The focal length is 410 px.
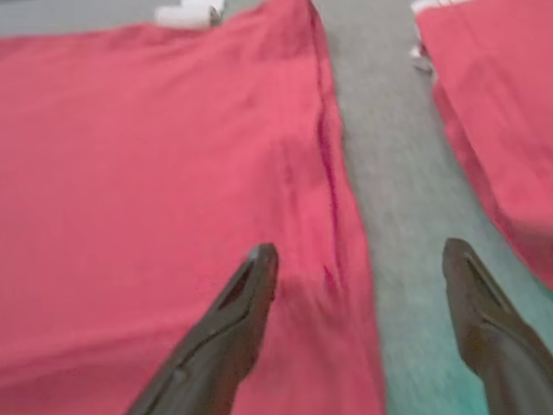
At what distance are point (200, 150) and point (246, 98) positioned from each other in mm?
31

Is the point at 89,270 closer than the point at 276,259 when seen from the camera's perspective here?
No

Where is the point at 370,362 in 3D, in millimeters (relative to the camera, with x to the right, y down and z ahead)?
(24, 40, 102)

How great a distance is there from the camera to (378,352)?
0.10 m

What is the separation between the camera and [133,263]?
13.3cm

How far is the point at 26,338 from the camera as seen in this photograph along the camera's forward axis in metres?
0.12

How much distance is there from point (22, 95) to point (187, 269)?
12.4cm

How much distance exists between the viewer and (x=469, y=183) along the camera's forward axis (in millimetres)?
133

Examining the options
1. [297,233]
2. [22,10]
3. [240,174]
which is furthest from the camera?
[22,10]

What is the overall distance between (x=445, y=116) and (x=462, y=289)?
0.294ft

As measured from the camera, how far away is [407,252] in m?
0.12

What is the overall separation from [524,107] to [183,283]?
114 mm

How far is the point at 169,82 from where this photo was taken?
0.19 metres

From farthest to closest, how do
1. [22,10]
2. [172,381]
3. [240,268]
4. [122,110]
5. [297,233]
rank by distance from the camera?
[22,10], [122,110], [297,233], [240,268], [172,381]

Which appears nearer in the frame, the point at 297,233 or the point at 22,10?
the point at 297,233

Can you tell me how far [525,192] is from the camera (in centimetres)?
10.0

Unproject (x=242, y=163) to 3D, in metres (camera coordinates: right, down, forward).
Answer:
(-0.011, -0.015, 0.148)

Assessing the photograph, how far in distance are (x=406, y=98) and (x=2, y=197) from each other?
154 mm

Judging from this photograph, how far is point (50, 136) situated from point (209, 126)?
0.204 feet

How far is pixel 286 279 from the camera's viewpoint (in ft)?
0.38

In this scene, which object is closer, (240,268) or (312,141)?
(240,268)

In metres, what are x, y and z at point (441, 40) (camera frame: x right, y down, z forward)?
(0.062, -0.063, 0.147)

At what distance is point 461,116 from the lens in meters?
0.12
